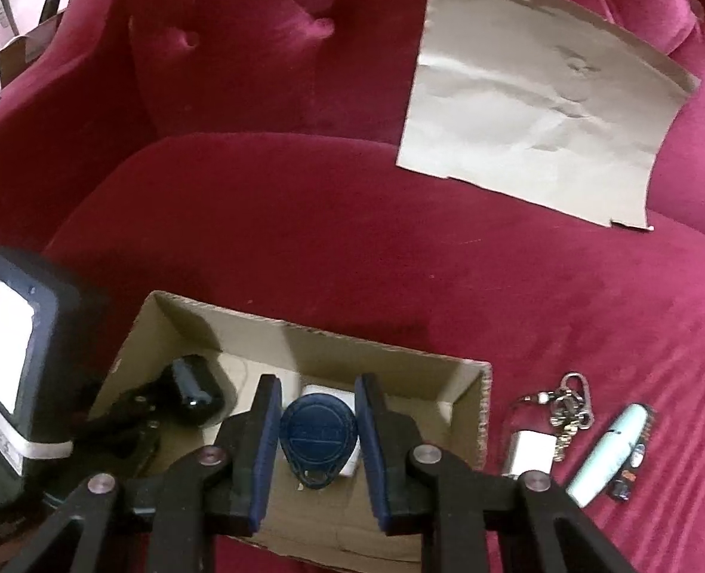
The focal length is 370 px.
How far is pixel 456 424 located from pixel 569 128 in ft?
1.07

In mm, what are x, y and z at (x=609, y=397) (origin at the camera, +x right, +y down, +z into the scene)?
(202, 84, 227)

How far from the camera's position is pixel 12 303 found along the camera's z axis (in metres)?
0.09

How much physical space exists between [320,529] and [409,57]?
0.42 meters

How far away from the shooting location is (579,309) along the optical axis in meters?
0.27

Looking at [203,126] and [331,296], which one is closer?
[331,296]

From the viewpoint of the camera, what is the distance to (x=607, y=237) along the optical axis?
1.020 feet

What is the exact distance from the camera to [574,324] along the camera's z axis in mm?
261

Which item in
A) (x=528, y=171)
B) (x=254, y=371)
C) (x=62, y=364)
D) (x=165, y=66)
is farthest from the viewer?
(x=165, y=66)

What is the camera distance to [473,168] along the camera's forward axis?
35.0 centimetres

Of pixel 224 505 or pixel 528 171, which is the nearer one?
pixel 224 505

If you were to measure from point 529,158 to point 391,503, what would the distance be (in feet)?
1.23

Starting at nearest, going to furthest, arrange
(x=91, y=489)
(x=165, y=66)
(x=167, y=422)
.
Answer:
(x=91, y=489), (x=167, y=422), (x=165, y=66)

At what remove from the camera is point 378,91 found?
0.36m

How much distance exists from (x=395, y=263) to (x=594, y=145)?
274mm

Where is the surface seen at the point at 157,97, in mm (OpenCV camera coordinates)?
(-273, -273, 421)

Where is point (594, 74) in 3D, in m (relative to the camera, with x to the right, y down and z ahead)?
(0.250, -0.211, 0.265)

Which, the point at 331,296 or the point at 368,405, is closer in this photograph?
the point at 368,405

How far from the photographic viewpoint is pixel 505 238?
0.31m

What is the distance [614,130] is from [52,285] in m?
0.48

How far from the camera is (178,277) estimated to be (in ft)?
0.97

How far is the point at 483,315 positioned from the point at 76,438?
27.4 centimetres

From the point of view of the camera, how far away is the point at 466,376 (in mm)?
193
